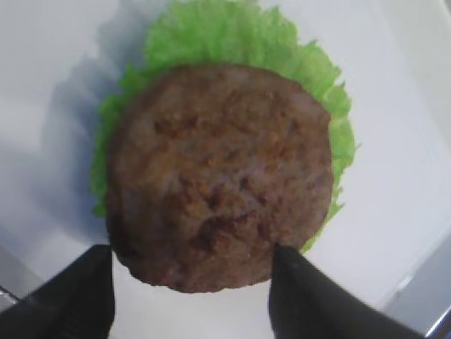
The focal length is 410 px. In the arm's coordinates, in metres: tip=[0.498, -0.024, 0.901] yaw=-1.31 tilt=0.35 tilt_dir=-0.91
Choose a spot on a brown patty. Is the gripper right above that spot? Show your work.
Brown patty: at (219, 175)
Spot straight below the gripper: (169, 246)
Offset right in the image ≈ 0.018 m
Offset up in the image ≈ 0.024 m
Image right, in the arm's axes = (cos(yaw), sin(yaw)) = (cos(-1.31), sin(-1.31)) = (0.258, -0.966)
Image up, in the arm's axes = (-sin(yaw), cos(yaw)) = (0.966, 0.258)
Move = offset right × image right + offset up × image up = 0.018 × (0.258, -0.966) + 0.024 × (0.966, 0.258) = (0.028, -0.011) m
New position = tip + move = (0.498, -0.024) + (0.028, -0.011) = (0.526, -0.035) m
Length of the move = √(0.028² + (-0.011)²) = 0.030 m
Lined up (within 0.02 m)? 0.030 ≥ 0.02, so no
